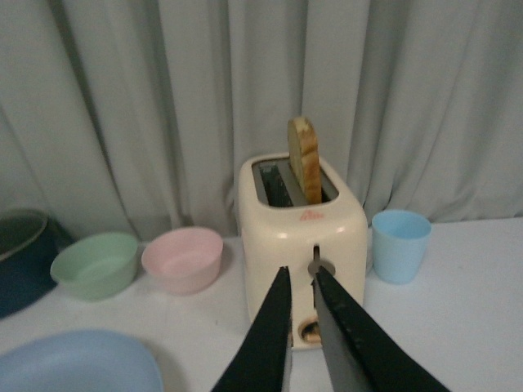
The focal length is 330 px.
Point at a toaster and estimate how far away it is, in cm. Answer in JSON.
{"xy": [302, 237], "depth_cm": 29.9}
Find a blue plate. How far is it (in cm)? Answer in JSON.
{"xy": [74, 363], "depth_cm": 36.2}
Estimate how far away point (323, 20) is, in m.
0.39
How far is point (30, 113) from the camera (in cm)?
43.3
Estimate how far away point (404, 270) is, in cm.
44.4
